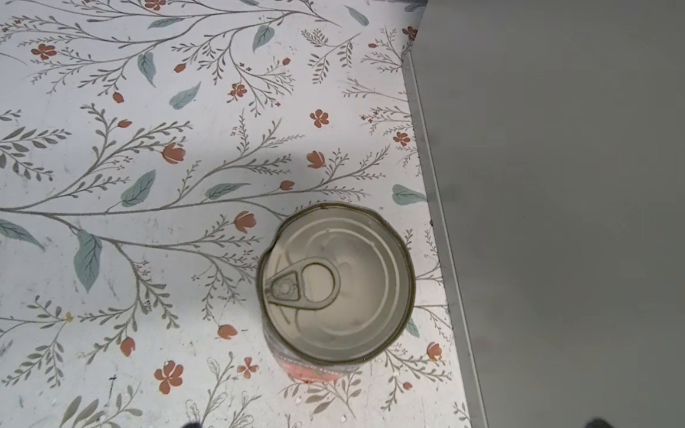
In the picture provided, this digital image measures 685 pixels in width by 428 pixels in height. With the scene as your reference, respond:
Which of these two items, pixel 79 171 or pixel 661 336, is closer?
pixel 661 336

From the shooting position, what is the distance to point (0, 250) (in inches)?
11.00

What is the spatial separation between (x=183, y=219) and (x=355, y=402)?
0.17 meters

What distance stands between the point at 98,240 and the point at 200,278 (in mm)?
70

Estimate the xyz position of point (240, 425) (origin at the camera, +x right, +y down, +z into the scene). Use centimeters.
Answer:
(-6.1, 12.2, 25.4)

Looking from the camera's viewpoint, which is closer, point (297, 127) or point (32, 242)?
point (32, 242)

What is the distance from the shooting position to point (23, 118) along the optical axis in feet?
1.04

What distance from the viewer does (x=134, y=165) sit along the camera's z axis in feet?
1.03

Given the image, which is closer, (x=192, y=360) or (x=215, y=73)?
(x=192, y=360)

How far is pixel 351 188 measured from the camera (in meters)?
0.33

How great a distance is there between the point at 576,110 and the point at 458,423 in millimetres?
208

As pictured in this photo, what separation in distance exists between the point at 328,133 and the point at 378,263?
17.7cm

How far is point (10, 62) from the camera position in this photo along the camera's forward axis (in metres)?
0.33

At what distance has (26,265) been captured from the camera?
0.28 meters

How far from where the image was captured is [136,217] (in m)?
0.30

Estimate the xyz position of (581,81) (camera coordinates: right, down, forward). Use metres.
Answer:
(0.105, -0.054, 0.162)

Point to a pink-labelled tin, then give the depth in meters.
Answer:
(335, 286), 0.186 meters

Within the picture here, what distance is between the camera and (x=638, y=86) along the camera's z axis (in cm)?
13.4
